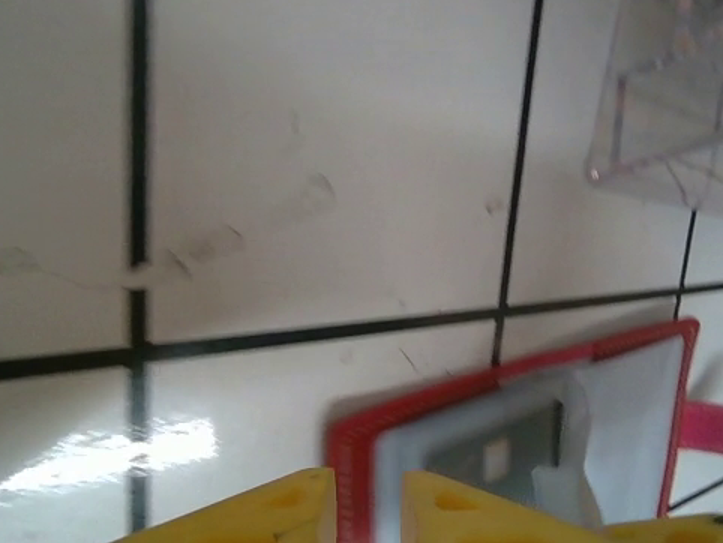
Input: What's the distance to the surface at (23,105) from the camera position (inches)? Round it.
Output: 4in from the camera.
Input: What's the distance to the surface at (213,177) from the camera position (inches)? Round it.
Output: 4in from the camera.
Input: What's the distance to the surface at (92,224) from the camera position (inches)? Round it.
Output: 4in from the camera.
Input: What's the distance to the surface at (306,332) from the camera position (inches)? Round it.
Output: 5in from the camera.
